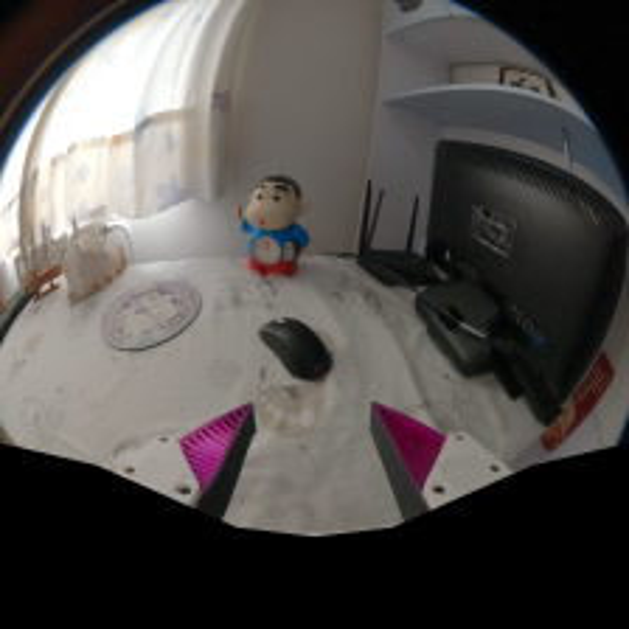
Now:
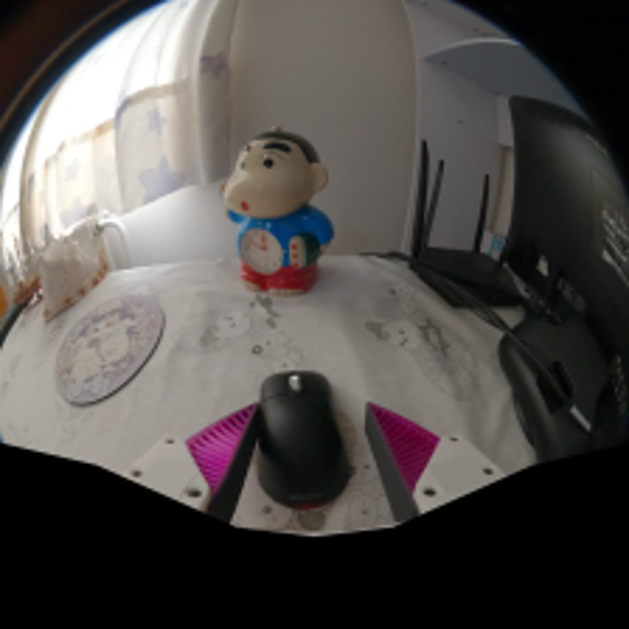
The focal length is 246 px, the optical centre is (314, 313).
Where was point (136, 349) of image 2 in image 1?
[184, 310]
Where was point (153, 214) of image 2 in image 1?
[155, 221]
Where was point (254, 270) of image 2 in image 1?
[259, 262]
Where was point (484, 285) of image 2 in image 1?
[408, 270]
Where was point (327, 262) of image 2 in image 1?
[303, 259]
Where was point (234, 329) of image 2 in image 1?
[252, 296]
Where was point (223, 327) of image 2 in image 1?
[244, 295]
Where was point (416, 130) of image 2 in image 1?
[369, 160]
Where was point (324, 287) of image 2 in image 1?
[302, 274]
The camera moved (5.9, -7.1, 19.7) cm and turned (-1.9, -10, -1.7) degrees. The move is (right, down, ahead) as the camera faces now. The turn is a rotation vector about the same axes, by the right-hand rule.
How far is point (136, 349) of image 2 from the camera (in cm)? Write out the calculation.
Same point in image 1: (184, 310)
Lens distortion: too large to triangulate
Estimated depth ~ 24.5 cm
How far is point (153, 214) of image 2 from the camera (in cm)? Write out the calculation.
Same point in image 1: (155, 221)
Lens distortion: too large to triangulate
Estimated depth ~ 58.4 cm
